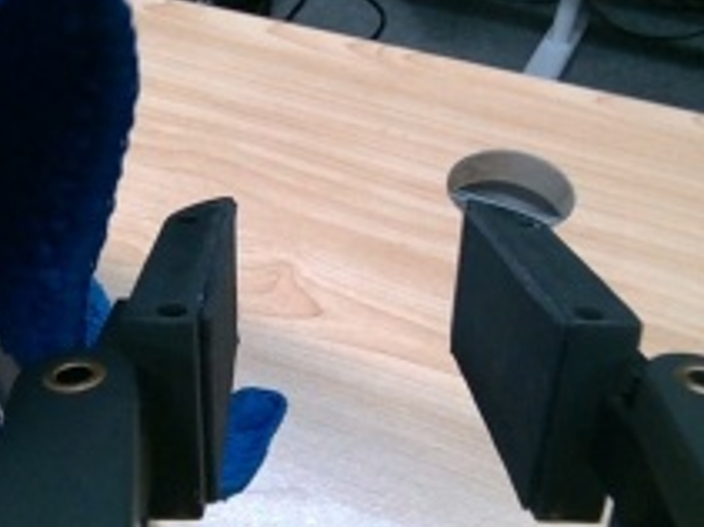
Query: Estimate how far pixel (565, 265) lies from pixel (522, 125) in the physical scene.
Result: 9.8 inches
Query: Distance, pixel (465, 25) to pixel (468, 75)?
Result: 53.4 inches
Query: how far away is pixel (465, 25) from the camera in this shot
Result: 63.8 inches
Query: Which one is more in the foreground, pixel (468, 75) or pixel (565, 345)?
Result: pixel (565, 345)
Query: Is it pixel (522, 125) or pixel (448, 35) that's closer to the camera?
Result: pixel (522, 125)
